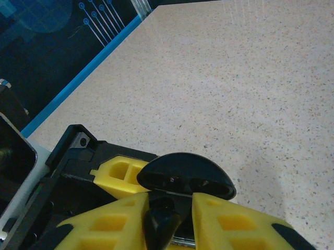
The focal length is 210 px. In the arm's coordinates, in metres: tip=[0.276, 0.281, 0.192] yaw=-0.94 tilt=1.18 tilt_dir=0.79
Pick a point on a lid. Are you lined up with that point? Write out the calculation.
Lid: pixel (186, 174)
Where the gripper would land if lowered straight down: (175, 207)
Gap right in the picture ≈ 0.010 m
Gap up in the picture ≈ 0.010 m
Picture right, in the arm's axes = (cos(yaw), sin(yaw)) = (cos(-0.94), sin(-0.94)) = (0.590, -0.808)
Picture up, in the arm's axes = (-sin(yaw), cos(yaw)) = (0.808, 0.590)
Move = gap right × picture right + gap up × picture up = 0.010 × (0.590, -0.808) + 0.010 × (0.808, 0.590) = (0.014, -0.002) m
New position = tip + move = (0.276, 0.281) + (0.014, -0.002) = (0.290, 0.279) m
Length of the move = √(0.014² + (-0.002)²) = 0.014 m
Lined up (within 0.02 m)? 0.014 < 0.02, so yes
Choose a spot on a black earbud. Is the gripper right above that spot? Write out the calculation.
Black earbud: pixel (162, 224)
Where the gripper would land if lowered straight down: (175, 207)
Gap right in the picture ≈ 0.003 m
Gap up in the picture ≈ -0.013 m
Picture right, in the arm's axes = (cos(yaw), sin(yaw)) = (cos(-0.94), sin(-0.94)) = (0.590, -0.808)
Picture up, in the arm's axes = (-sin(yaw), cos(yaw)) = (0.808, 0.590)
Move = gap right × picture right + gap up × picture up = 0.003 × (0.590, -0.808) + (-0.013) × (0.808, 0.590) = (-0.009, -0.010) m
New position = tip + move = (0.276, 0.281) + (-0.009, -0.010) = (0.267, 0.271) m
Length of the move = √((-0.009)² + (-0.010)²) = 0.013 m
Lined up (within 0.02 m)? 0.013 < 0.02, so yes
